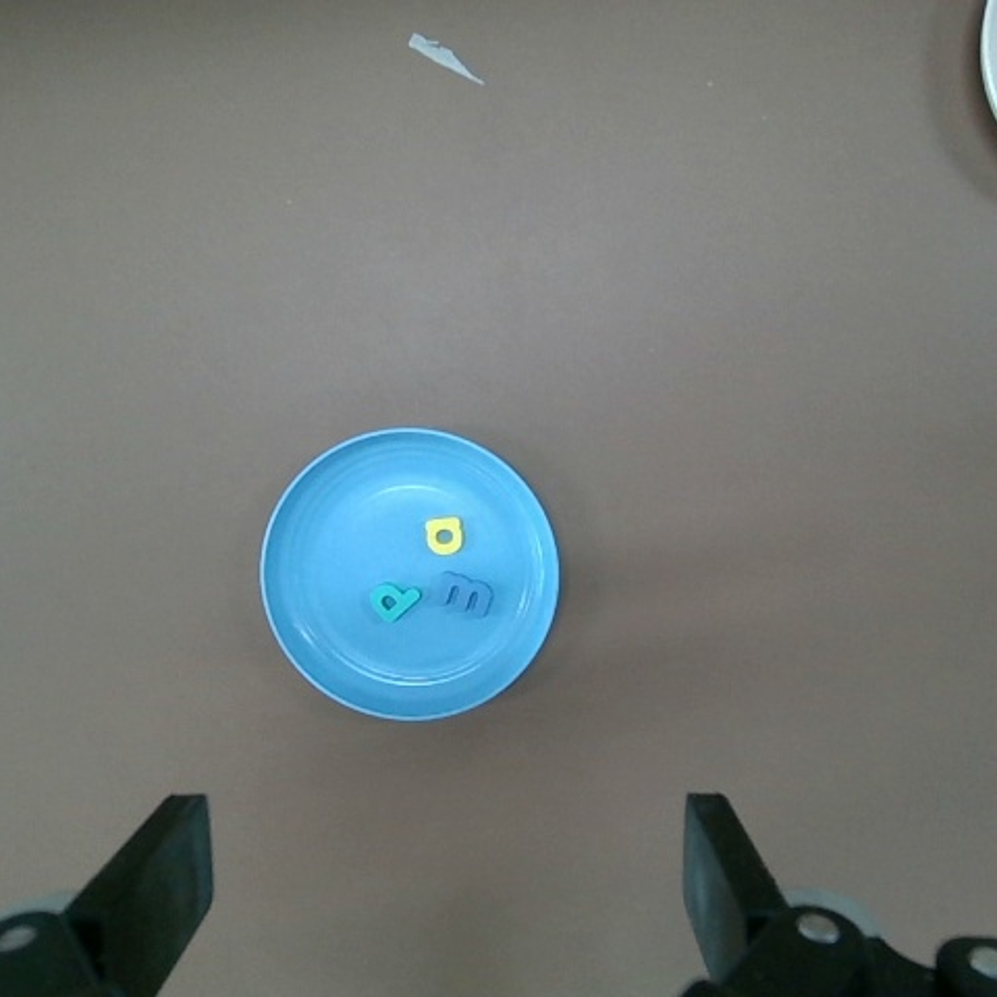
To center the gripper on the blue plate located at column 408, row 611, go left or right?
Answer: Left
Tool tip moves 0.2 metres along its heading. Still short of the blue plate afterwards?
Answer: Yes
